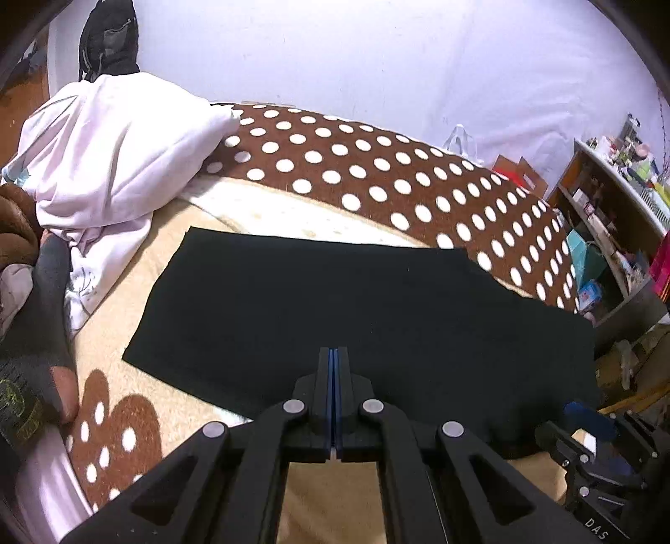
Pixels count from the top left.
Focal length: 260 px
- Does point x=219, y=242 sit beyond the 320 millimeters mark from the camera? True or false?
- False
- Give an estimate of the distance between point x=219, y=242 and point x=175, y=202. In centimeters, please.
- 10.7 centimeters
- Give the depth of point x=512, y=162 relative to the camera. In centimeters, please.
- 82.3 centimeters
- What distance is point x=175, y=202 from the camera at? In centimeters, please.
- 27.8 centimeters
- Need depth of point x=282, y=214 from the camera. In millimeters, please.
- 290 millimeters
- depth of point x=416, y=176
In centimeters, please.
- 34.7 centimeters
